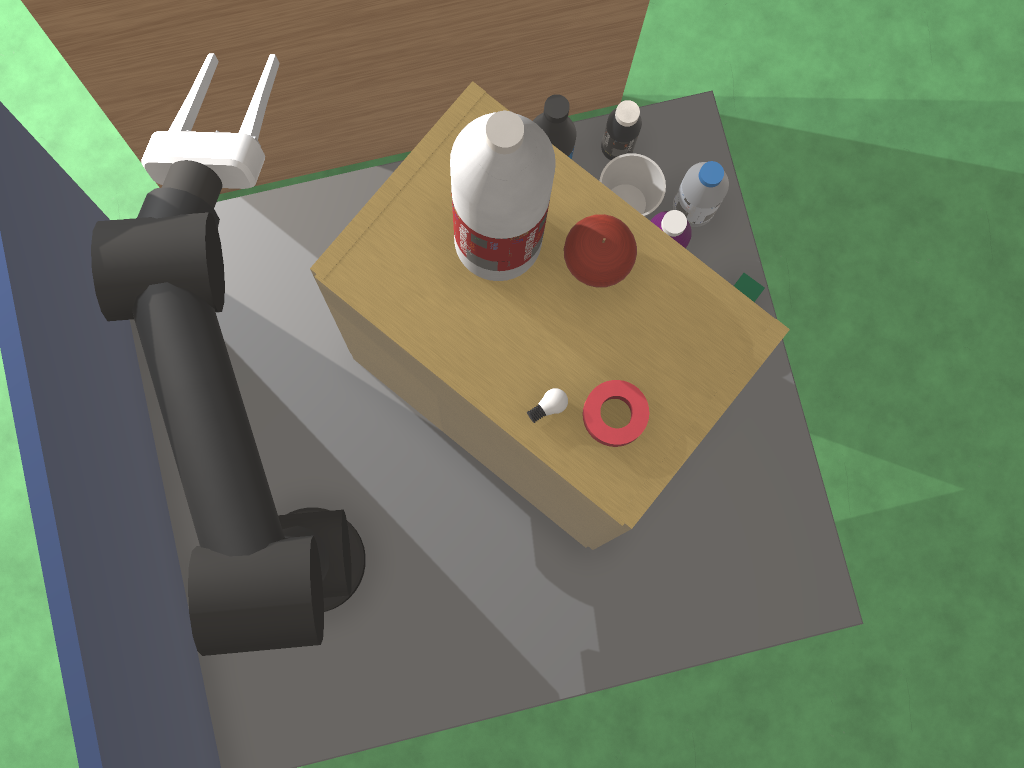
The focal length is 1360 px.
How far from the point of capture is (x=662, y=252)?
136.0 centimetres

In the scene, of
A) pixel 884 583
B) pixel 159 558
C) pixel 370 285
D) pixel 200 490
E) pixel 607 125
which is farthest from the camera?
pixel 884 583

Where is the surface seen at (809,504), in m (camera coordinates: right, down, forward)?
(0.388, 0.157, 1.767)

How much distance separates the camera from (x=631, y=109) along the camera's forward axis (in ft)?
5.626

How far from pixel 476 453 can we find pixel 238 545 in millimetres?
513

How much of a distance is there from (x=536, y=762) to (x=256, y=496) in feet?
4.185

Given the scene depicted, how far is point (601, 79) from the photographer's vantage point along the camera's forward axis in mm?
2432

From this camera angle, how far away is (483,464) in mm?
1761

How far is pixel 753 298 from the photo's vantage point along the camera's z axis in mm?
1775

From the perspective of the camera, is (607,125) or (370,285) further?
(607,125)

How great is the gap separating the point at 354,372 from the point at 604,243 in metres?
0.582

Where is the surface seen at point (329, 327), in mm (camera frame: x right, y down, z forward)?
(-241, -75, 1789)

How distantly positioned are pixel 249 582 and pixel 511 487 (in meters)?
0.593

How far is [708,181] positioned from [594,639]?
59.6 centimetres

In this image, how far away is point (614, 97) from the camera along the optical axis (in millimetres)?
2539

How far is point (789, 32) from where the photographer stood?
261.5 cm

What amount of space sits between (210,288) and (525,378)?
31.8cm

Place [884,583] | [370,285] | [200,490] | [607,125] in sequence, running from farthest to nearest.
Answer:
[884,583] > [607,125] > [370,285] > [200,490]

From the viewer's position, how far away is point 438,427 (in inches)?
69.39

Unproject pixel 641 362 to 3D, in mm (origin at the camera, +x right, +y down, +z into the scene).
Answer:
(128, -21, 1341)

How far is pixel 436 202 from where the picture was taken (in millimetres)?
1363

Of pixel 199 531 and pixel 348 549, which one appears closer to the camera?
pixel 199 531
